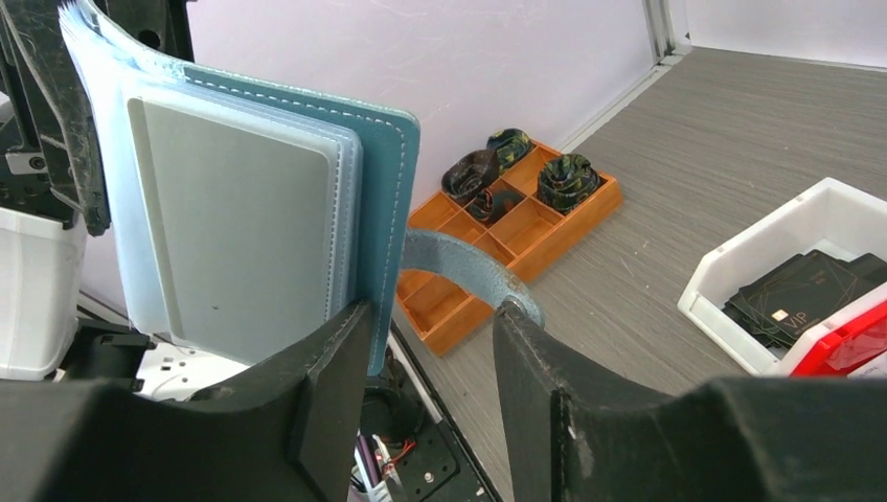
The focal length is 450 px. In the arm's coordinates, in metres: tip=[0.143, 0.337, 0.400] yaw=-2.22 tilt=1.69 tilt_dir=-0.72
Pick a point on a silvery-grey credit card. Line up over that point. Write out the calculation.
Silvery-grey credit card: at (240, 235)
Spot straight below the gripper: (428, 311)
Gap right in the image: about -0.036 m
Gap up in the image: about 0.006 m
Image right, in the arm's axes = (cos(yaw), sin(yaw)) = (cos(-2.22), sin(-2.22)) = (-0.605, -0.797)
Image up, in the arm's axes = (-sin(yaw), cos(yaw)) = (0.797, -0.605)
Move = gap right * image right + gap up * image up = -0.036 * (-0.605, -0.797) + 0.006 * (0.797, -0.605) = (0.027, 0.025) m
New position = tip + move = (0.143, 0.337) + (0.027, 0.025) = (0.170, 0.362) m
Length of the move = sqrt(0.027^2 + 0.025^2) = 0.037 m
Lined up already (within 0.02 m)? 0.037 >= 0.02, so no
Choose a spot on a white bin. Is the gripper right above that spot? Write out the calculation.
White bin: at (732, 263)
Spot straight below the gripper: (428, 311)
Gap right in the image: about 0.170 m
Gap up in the image: about 0.227 m
Image right, in the arm's axes = (cos(yaw), sin(yaw)) = (cos(-2.22), sin(-2.22)) = (-0.605, -0.797)
Image up, in the arm's axes = (-sin(yaw), cos(yaw)) = (0.797, -0.605)
Move = gap right * image right + gap up * image up = 0.170 * (-0.605, -0.797) + 0.227 * (0.797, -0.605) = (0.078, -0.273) m
New position = tip + move = (0.143, 0.337) + (0.078, -0.273) = (0.221, 0.064) m
Length of the move = sqrt(0.078^2 + (-0.273)^2) = 0.284 m
Lined up (within 0.02 m)? 0.284 >= 0.02, so no
